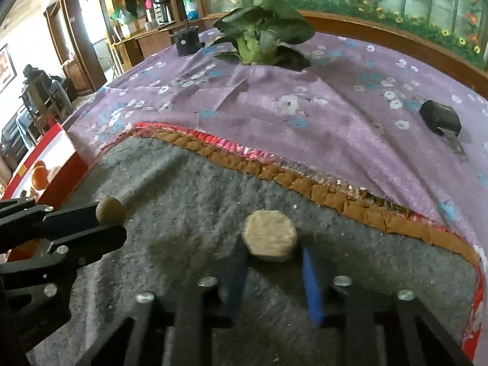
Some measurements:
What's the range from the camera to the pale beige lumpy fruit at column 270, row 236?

Approx. 106 mm.

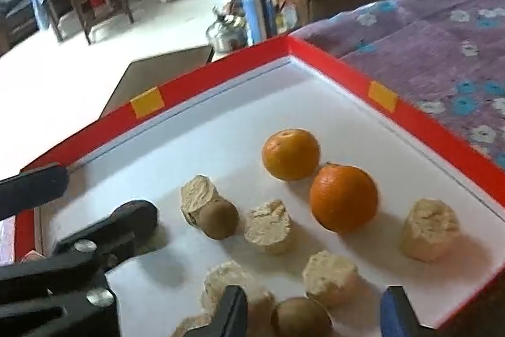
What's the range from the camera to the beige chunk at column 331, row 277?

Approx. 168 mm.

